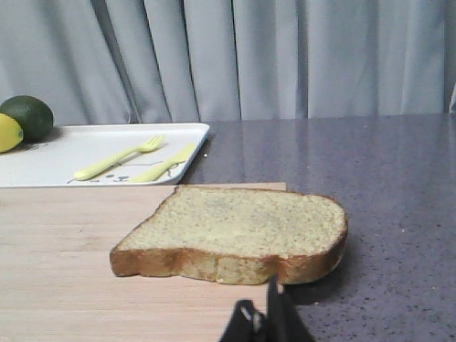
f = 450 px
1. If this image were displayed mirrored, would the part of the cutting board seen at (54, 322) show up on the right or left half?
right
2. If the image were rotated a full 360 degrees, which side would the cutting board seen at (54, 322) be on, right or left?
left
